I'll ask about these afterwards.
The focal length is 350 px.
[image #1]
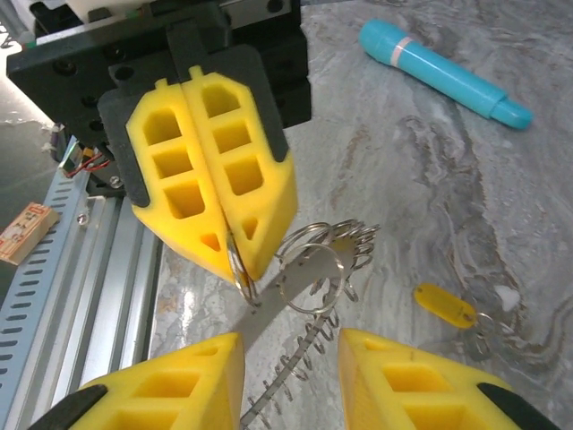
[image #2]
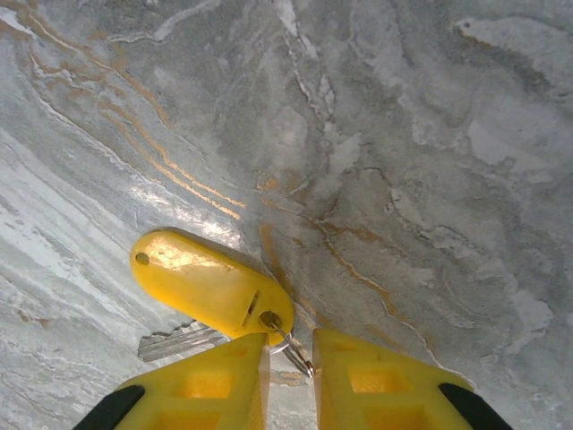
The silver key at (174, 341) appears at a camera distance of 109 mm.
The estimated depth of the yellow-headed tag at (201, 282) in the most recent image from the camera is 96 mm.
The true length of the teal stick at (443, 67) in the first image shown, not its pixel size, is 233 mm.
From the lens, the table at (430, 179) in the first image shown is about 353 mm away.
